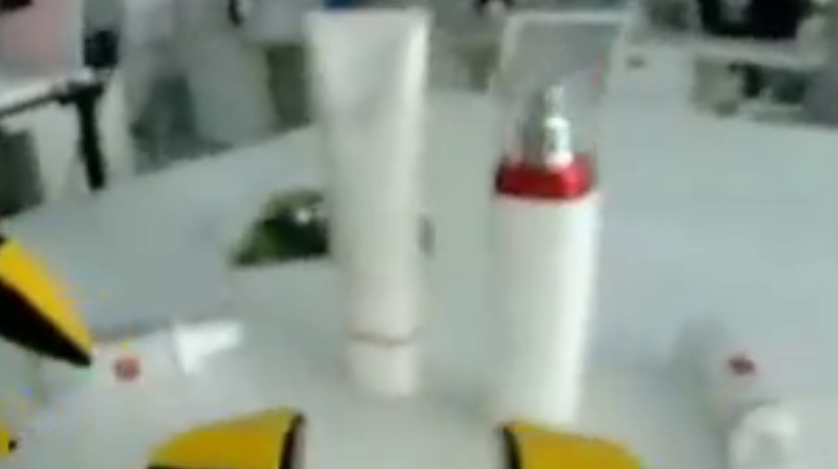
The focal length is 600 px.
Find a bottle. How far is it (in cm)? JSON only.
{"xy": [546, 189], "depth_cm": 21.5}
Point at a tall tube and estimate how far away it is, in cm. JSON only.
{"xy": [364, 54], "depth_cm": 26.0}
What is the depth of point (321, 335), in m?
0.34
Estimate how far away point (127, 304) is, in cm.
38.0
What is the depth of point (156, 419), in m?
0.26
